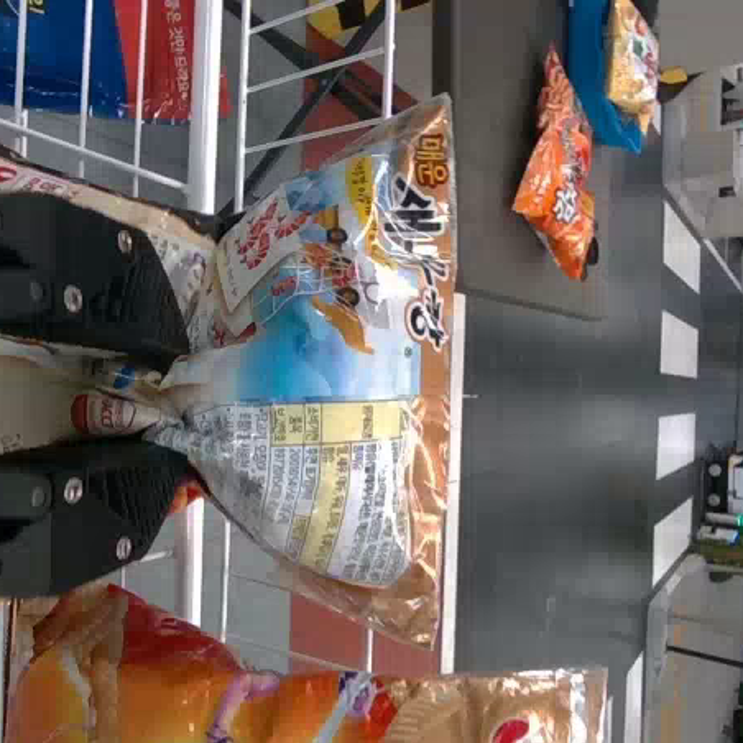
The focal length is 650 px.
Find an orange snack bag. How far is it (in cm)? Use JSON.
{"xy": [556, 204], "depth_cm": 102.1}
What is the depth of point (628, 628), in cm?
463.5
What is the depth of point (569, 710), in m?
0.181
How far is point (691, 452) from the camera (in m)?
6.051
